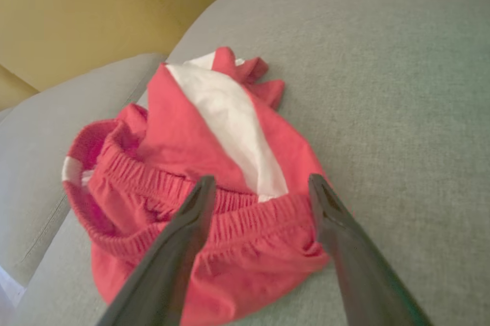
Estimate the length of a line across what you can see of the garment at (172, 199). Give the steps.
True size ≈ 13.8 cm
Endpoints: (84, 228), (314, 154)
Apparent size = √((314 − 84)² + (228 − 154)²) = 242 px
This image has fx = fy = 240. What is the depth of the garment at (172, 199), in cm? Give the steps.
Distance = focal length × true size ÷ apparent size = 240 × 13.8 ÷ 242 = 13.7 cm
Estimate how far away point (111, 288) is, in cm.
13.5
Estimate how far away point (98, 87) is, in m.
0.562
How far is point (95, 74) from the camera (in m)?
0.666
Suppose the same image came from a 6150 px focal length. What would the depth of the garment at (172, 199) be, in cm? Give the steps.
Distance = focal length × true size ÷ apparent size = 6150 × 13.8 ÷ 242 = 350.7 cm
